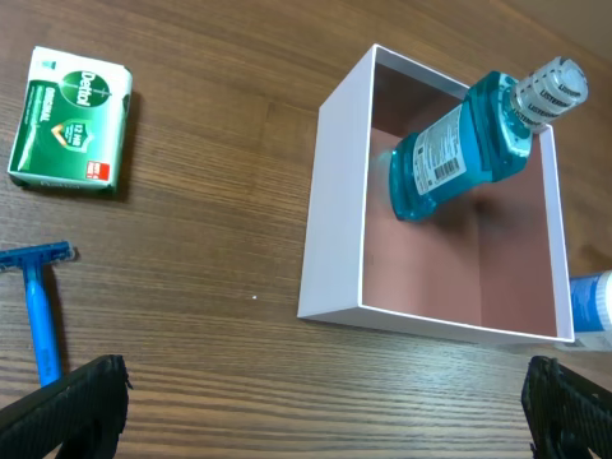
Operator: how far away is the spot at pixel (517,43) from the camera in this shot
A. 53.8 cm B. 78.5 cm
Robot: A.
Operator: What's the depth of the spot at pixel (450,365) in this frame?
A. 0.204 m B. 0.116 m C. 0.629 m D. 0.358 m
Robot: D.
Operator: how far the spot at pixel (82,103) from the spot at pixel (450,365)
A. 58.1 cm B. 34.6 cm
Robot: B.
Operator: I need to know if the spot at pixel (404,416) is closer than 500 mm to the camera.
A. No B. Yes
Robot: B.
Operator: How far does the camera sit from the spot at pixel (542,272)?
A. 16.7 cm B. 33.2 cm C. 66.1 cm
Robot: B.
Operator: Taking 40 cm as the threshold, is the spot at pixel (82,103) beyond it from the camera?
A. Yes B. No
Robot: B.
